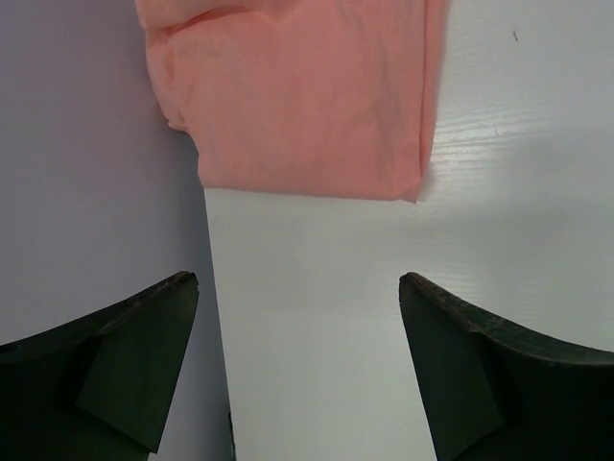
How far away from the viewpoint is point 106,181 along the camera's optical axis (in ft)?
1.086

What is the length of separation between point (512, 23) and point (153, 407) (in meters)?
0.290

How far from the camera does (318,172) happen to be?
28.4cm

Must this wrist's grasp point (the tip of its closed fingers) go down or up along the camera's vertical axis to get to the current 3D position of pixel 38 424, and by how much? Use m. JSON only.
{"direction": "down", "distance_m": 0.017}

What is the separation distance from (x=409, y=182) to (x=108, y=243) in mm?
264

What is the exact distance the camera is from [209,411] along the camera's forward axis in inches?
17.78

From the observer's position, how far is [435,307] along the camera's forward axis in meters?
0.106

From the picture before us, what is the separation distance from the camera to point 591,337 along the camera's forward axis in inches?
9.85

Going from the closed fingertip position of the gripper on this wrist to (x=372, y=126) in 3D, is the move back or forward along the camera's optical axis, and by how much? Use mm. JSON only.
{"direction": "forward", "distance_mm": 109}

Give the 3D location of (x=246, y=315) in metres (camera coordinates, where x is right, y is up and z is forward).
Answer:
(-0.066, -0.082, 0.389)

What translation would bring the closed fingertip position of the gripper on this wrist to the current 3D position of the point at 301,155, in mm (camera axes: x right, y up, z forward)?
(0, 78, 137)

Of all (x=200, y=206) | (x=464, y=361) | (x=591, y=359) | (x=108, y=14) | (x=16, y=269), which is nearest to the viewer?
(x=591, y=359)

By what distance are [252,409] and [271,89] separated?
0.328 metres

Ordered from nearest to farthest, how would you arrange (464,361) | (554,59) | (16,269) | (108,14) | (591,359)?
1. (591,359)
2. (464,361)
3. (554,59)
4. (16,269)
5. (108,14)

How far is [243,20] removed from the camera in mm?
284

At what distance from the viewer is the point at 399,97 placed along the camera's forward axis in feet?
0.843

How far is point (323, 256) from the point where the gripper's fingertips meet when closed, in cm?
18.6

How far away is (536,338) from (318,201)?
0.838ft

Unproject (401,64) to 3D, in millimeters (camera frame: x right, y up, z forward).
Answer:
(62, 115, 251)

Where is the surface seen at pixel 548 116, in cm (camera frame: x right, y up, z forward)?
(15.4, 7.7, 24.0)

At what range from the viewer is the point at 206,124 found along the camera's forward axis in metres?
0.326

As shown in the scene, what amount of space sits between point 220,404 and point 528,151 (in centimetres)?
43.1

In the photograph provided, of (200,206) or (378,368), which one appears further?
(200,206)

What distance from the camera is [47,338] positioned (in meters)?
0.083

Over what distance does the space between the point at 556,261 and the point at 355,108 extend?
0.566ft

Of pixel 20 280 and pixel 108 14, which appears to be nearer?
pixel 20 280

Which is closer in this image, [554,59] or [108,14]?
[554,59]
